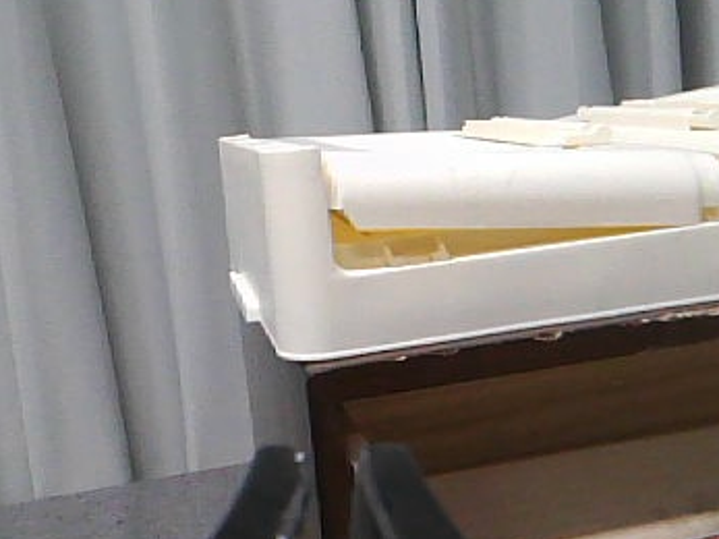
**What's the range from the camera to the spot at (409, 278)? Reply in plain English.**
Seen from the camera, the spot at (409, 278) lies at a depth of 0.347 m.

**How far does the camera sit from the spot at (94, 73)? Reply in plain English.**
Measured from the camera, the spot at (94, 73) is 0.845 m away.

**Which is nearer in depth, the spot at (38, 432) or the spot at (510, 359)? Reply in plain English.**
Of the two, the spot at (38, 432) and the spot at (510, 359), the one nearest the camera is the spot at (510, 359).

**From this vantage point, how far off is the spot at (384, 529)? Reply in plain English.**
Relative to the camera, the spot at (384, 529) sits at a depth of 0.091 m.

